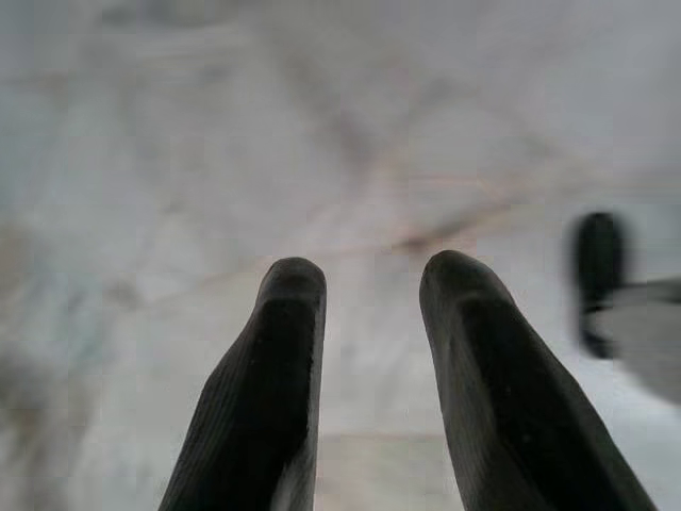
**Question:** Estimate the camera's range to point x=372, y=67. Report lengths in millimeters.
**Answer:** 783 mm

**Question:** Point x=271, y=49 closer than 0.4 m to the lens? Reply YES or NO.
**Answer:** NO

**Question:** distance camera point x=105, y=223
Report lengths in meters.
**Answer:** 0.908 m

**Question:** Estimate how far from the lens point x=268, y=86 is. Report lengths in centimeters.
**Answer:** 80.1 cm

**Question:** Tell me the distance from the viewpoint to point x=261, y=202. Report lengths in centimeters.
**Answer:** 80.0 cm

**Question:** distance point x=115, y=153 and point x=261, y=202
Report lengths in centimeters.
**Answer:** 34.0 cm

